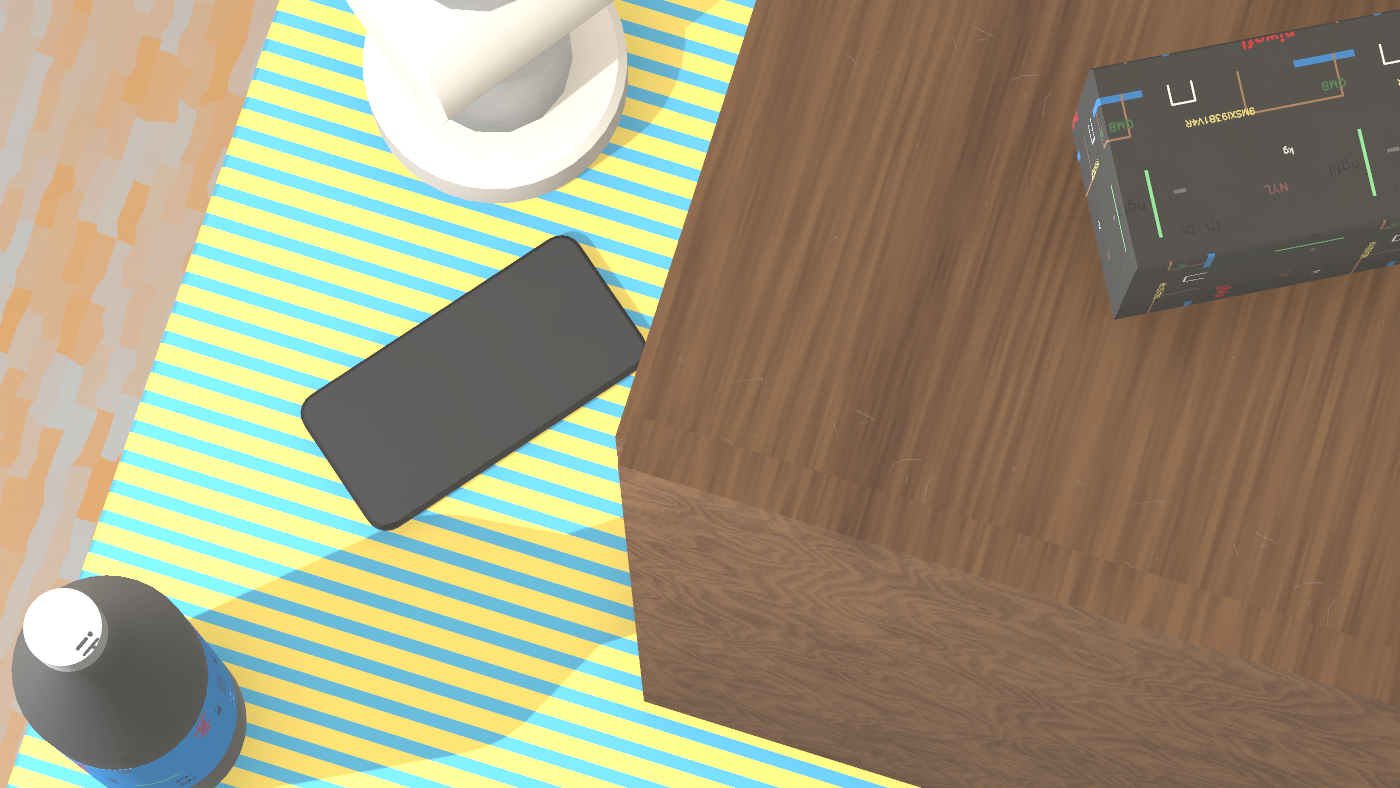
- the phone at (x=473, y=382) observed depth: 1.92 m.
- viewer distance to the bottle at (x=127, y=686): 1.67 m.
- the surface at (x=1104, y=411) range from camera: 1.32 m.
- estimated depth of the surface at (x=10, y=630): 2.53 m.
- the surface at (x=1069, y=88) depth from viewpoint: 1.34 m.
